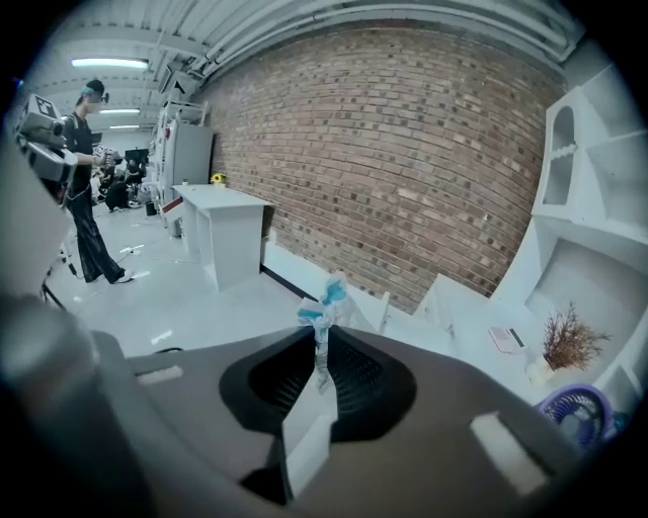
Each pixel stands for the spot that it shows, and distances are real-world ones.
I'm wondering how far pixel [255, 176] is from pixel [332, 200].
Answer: 89.8 cm.
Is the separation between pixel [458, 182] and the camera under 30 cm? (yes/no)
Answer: No.
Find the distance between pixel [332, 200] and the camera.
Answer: 105.4 cm.
